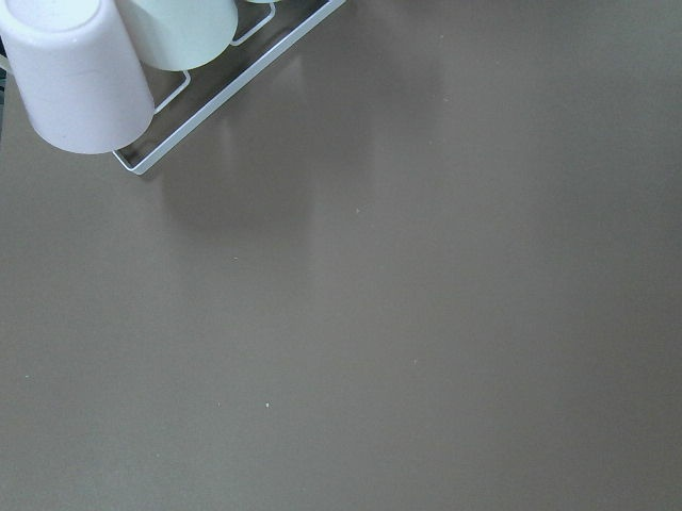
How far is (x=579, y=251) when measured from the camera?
0.381 meters

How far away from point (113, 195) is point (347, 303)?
212mm

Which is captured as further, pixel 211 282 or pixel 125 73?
pixel 211 282

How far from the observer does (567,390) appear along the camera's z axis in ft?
1.245

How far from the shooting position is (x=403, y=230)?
0.390 m

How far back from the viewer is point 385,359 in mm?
390

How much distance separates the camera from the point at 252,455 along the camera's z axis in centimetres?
39.2

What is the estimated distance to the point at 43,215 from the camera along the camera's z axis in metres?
0.411

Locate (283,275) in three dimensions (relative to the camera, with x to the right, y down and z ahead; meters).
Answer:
(-0.046, 0.013, 0.397)

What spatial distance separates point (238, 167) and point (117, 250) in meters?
0.120

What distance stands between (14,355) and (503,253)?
407mm

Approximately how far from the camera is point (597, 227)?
0.380 meters

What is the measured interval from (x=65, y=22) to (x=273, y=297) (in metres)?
0.227

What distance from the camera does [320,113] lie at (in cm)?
40.1

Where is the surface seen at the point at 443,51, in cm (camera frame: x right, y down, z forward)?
(8.2, -16.6, 39.8)

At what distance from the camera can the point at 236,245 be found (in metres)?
0.398

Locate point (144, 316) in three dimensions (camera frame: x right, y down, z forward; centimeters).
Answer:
(-16.1, 4.8, 40.4)

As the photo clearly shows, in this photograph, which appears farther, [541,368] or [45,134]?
[541,368]

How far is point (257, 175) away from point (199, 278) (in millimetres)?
96

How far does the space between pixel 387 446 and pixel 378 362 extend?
0.065 metres
